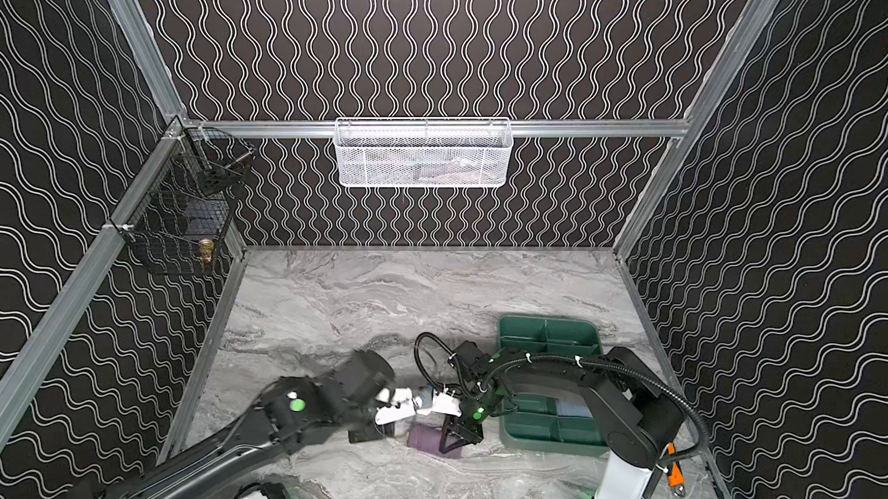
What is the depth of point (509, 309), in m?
1.094
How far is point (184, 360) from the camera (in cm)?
98.5
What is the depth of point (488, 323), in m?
1.063
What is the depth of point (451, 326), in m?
1.055
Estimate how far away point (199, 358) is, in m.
1.051
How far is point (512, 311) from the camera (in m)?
1.099
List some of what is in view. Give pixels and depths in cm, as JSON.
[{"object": "brass padlock", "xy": [205, 244], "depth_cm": 83.5}, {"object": "black wire basket", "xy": [180, 214], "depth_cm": 95.0}]
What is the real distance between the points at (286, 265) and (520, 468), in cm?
82.4
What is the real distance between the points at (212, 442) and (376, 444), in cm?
46.4
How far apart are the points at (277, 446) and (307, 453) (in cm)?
43.4
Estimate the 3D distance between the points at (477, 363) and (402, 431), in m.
0.247
